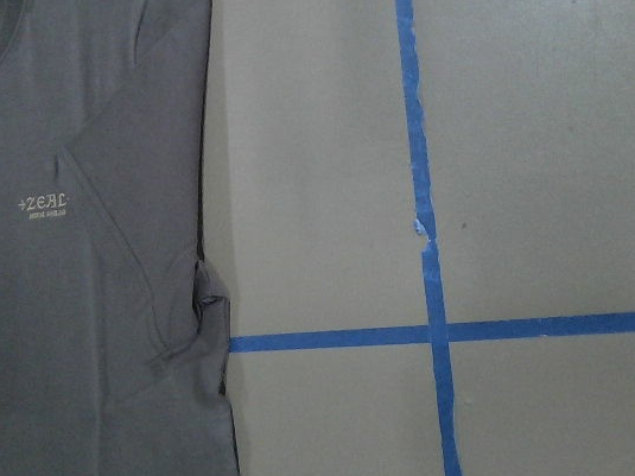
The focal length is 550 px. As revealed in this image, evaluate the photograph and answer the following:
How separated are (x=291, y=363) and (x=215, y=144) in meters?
0.149

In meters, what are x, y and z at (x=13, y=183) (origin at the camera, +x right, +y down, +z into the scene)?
(-0.232, -0.042, 0.429)

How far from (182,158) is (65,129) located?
0.107 meters

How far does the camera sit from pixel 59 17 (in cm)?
41.7

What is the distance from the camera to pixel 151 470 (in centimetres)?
37.2

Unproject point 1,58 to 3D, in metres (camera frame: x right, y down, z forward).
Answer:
(-0.248, -0.141, 0.438)

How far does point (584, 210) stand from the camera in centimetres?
27.7

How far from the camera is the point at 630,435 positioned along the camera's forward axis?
0.268 meters

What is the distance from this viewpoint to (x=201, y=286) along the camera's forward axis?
355mm

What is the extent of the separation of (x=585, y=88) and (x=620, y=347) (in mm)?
134

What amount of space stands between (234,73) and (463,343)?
22.1 cm

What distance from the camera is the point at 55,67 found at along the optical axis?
0.416 m

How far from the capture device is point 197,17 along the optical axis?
0.369 meters

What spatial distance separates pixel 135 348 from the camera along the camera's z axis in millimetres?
378

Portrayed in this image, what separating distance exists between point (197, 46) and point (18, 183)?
7.10 inches

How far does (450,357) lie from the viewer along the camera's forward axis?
0.301 m

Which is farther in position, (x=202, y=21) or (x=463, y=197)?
(x=202, y=21)

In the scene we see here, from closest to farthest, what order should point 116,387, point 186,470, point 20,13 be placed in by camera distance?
point 186,470 < point 116,387 < point 20,13

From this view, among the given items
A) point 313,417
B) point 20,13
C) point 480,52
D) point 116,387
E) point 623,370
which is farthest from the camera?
point 20,13

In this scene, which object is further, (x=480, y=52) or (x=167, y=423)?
(x=167, y=423)

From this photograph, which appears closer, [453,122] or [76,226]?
[453,122]

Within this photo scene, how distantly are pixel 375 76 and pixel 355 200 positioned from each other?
0.244 feet

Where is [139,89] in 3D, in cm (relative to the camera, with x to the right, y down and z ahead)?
(-12.4, -10.4, 38.6)
